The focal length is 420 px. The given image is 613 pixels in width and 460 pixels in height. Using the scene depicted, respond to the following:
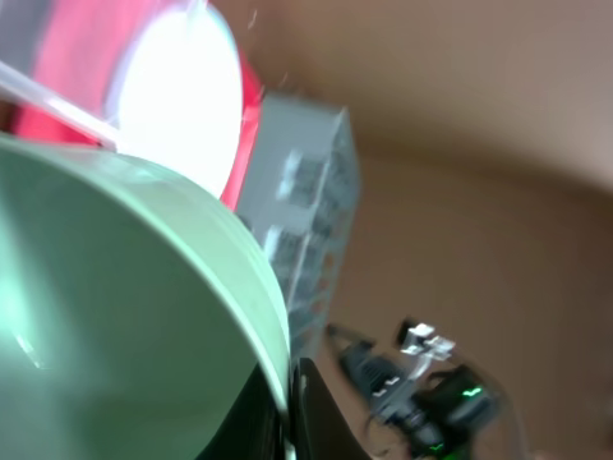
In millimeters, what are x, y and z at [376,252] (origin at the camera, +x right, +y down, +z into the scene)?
(180, 58, 1089)

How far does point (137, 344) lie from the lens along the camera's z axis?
0.467ft

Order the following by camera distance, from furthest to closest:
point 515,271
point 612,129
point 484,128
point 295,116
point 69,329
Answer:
point 515,271, point 484,128, point 612,129, point 295,116, point 69,329

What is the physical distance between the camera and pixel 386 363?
1.674 ft

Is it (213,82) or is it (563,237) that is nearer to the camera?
(213,82)

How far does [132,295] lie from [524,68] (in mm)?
629

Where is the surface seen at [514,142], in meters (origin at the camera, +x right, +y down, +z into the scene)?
(0.401, -0.169, 0.814)

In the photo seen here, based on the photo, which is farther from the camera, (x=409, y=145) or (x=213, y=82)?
(x=409, y=145)

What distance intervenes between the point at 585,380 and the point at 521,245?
1.097ft

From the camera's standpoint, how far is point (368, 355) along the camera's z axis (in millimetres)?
522

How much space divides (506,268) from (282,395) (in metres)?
1.072

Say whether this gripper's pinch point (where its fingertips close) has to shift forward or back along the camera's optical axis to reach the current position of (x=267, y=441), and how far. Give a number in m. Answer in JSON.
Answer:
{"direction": "back", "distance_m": 0.033}

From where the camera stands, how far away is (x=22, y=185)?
110 mm

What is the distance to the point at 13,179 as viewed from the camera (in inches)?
4.20

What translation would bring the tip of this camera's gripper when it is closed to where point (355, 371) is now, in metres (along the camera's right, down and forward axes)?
(0.065, 0.140, 0.417)

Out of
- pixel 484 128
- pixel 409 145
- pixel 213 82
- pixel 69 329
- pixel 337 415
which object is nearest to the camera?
pixel 337 415

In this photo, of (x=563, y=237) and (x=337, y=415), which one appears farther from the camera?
(x=563, y=237)

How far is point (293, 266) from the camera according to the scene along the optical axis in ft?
1.664

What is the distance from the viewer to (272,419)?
68 millimetres

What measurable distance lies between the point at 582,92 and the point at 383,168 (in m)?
0.528

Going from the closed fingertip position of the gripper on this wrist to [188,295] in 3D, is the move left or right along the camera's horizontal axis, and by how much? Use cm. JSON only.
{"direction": "left", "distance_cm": 3.4}

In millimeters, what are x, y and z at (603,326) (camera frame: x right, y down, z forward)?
(684, 223, 975)

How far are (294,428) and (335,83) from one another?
754 millimetres

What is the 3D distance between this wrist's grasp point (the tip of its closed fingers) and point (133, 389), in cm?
7.6

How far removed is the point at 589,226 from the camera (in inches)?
39.24

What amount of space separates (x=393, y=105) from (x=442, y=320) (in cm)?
55.3

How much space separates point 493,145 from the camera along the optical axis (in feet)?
2.785
